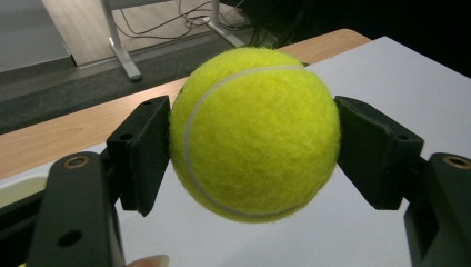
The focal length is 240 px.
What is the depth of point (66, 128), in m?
0.342
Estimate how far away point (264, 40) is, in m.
1.973
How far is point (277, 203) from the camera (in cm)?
8.6
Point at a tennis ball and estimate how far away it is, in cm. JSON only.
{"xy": [253, 134], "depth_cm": 7.9}
